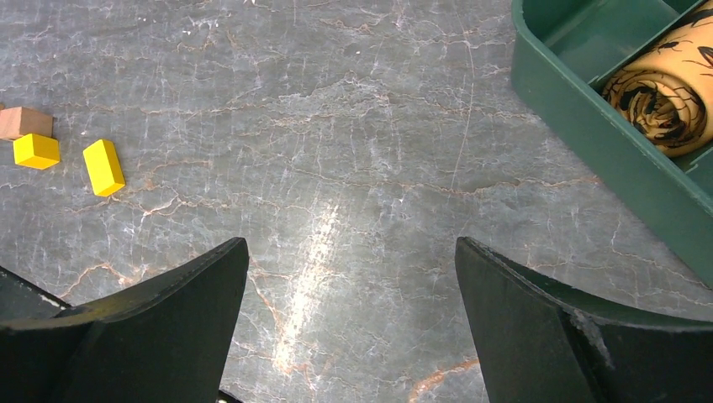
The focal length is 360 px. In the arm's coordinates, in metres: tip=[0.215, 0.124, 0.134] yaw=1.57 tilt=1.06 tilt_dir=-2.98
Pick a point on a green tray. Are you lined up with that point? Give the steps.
Green tray: at (583, 37)
Where the gripper would land if lowered vertically: (398, 250)
Error right in the image ~ 0.133 m
Error up in the image ~ 0.146 m
Image right, in the arm's axes = (cos(yaw), sin(yaw)) = (cos(1.57), sin(1.57)) = (0.001, 1.000)
Image up, in the arm's axes = (-sin(yaw), cos(yaw)) = (-1.000, 0.001)
Move = error right * image right + error up * image up = 0.133 * (0.001, 1.000) + 0.146 * (-1.000, 0.001) = (-0.146, 0.133) m
Target = tip + move = (0.215, 0.124) + (-0.146, 0.133) = (0.069, 0.257) m
Distance to move = sqrt((-0.146)**2 + 0.133**2) = 0.197 m
Lined up (within 0.02 m)? 0.197 >= 0.02, so no
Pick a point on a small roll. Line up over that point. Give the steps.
Small roll: at (657, 91)
Where the gripper would land if lowered vertically: (398, 250)
Error right in the image ~ 0.150 m
Error up in the image ~ 0.082 m
Image right, in the arm's axes = (cos(yaw), sin(yaw)) = (cos(1.57), sin(1.57)) = (0.001, 1.000)
Image up, in the arm's axes = (-sin(yaw), cos(yaw)) = (-1.000, 0.001)
Move = error right * image right + error up * image up = 0.150 * (0.001, 1.000) + 0.082 * (-1.000, 0.001) = (-0.082, 0.150) m
Target = tip + move = (0.215, 0.124) + (-0.082, 0.150) = (0.133, 0.274) m
Distance to move = sqrt((-0.082)**2 + 0.150**2) = 0.171 m
Lined up before moving (within 0.02 m)? 0.171 >= 0.02, so no
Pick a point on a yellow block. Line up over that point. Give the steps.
Yellow block: at (100, 153)
Where the gripper would land if lowered vertically: (398, 250)
Error right in the image ~ -0.282 m
Error up in the image ~ 0.092 m
Image right, in the arm's axes = (cos(yaw), sin(yaw)) = (cos(1.57), sin(1.57)) = (0.001, 1.000)
Image up, in the arm's axes = (-sin(yaw), cos(yaw)) = (-1.000, 0.001)
Move = error right * image right + error up * image up = -0.282 * (0.001, 1.000) + 0.092 * (-1.000, 0.001) = (-0.092, -0.282) m
Target = tip + move = (0.215, 0.124) + (-0.092, -0.282) = (0.123, -0.158) m
Distance to move = sqrt((-0.092)**2 + (-0.282)**2) = 0.297 m
Lined up before moving (within 0.02 m)? 0.297 >= 0.02, so no
